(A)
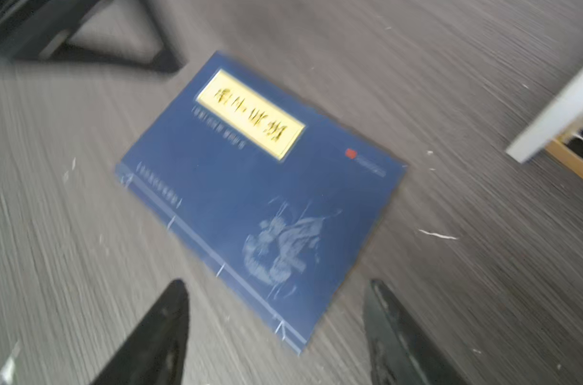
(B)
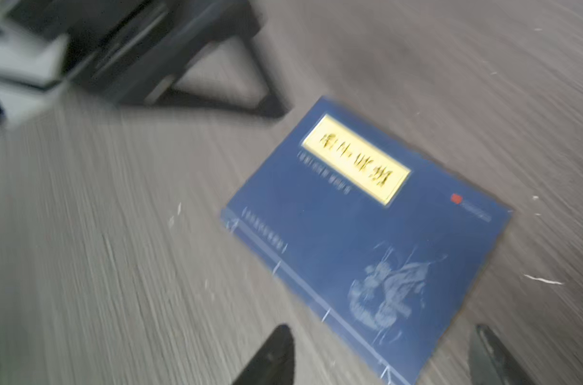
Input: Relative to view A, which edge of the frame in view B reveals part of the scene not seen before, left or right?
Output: left
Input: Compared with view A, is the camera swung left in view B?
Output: yes
